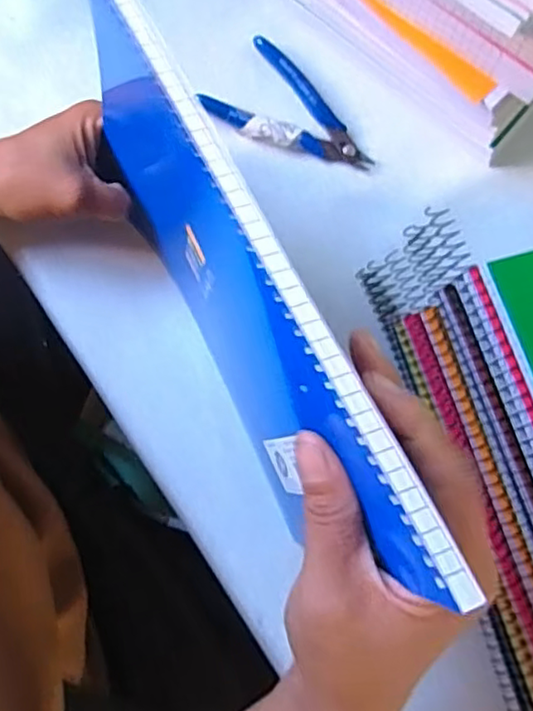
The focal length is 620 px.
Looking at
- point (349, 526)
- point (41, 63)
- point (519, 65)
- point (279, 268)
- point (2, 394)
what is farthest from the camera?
point (2, 394)

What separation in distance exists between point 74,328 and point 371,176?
22.4 centimetres

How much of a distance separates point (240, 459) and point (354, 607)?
0.540 feet

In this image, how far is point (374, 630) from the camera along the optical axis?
0.749ft

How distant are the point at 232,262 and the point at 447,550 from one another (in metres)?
0.222

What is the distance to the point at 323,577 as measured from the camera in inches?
9.00

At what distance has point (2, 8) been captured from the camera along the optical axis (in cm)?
39.8

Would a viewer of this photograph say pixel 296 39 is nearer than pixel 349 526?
No

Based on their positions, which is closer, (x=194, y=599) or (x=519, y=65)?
(x=519, y=65)

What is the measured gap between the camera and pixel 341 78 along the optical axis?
1.432 ft

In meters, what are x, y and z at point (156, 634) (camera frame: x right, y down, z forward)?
(-0.094, 0.223, 0.542)

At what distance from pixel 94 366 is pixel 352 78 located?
271 millimetres

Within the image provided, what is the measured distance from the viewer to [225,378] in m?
0.390

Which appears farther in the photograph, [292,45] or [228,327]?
[292,45]

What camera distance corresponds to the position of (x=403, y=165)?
430 millimetres

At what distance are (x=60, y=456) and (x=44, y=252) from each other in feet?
0.689

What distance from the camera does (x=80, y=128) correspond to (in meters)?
0.325

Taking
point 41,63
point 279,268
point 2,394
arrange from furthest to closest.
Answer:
point 2,394 > point 41,63 > point 279,268

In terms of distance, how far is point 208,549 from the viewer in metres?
0.378

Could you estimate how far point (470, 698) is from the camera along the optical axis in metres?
0.389

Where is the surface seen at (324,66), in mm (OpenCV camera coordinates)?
(42, -211, 436)

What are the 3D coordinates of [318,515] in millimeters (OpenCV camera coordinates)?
(16, 53, 230)

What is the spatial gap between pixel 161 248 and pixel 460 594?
0.834ft
